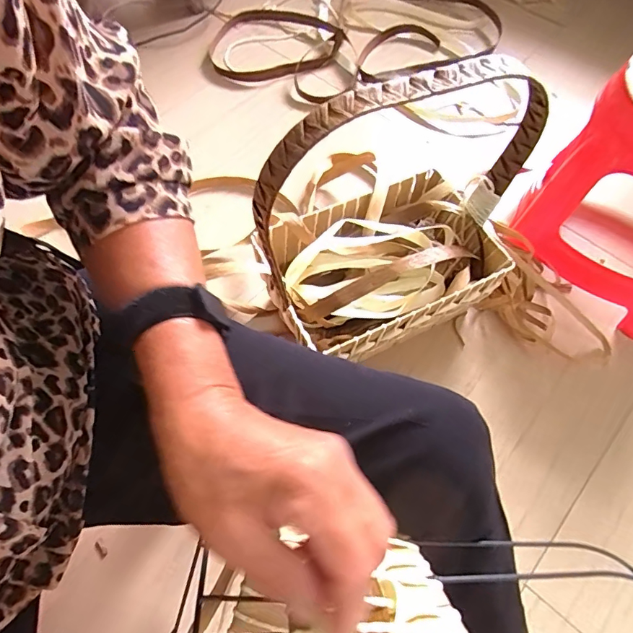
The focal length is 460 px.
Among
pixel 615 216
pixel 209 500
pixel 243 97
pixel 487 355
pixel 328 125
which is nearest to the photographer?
pixel 209 500

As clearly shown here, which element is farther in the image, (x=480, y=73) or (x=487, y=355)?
(x=487, y=355)

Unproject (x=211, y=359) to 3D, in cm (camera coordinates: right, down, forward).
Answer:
(-5.7, 2.4, 25.0)

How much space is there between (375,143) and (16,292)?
35.73 inches

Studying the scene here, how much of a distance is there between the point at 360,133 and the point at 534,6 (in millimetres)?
724

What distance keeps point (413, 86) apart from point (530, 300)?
47.9 centimetres

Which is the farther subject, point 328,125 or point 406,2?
point 406,2

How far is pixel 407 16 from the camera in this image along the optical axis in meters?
1.22

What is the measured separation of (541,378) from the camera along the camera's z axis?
74.1 centimetres

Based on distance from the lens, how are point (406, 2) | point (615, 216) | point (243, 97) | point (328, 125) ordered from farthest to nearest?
point (406, 2), point (243, 97), point (615, 216), point (328, 125)

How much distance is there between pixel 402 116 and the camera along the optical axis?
3.483 feet

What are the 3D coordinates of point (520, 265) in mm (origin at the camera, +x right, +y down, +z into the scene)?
(338, -83, 752)

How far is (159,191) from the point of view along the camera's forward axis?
0.28 m

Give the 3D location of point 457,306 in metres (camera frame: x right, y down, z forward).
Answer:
(0.221, -0.015, 0.710)

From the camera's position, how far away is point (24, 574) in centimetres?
30.2

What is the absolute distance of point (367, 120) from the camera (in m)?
1.07

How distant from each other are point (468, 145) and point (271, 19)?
610mm

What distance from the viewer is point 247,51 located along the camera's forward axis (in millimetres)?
1153

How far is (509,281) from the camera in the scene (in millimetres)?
764

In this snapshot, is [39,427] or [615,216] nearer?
[39,427]

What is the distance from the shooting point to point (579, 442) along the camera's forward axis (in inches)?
27.85

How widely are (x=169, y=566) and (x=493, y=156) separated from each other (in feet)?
3.30

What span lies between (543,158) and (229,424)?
1.65m
